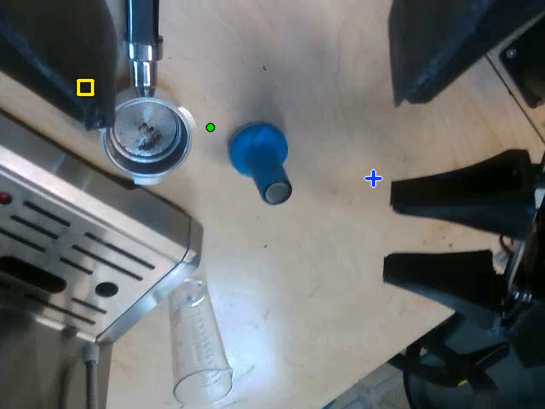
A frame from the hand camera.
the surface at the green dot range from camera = 431 mm
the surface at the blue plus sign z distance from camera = 506 mm
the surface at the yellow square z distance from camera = 96 mm
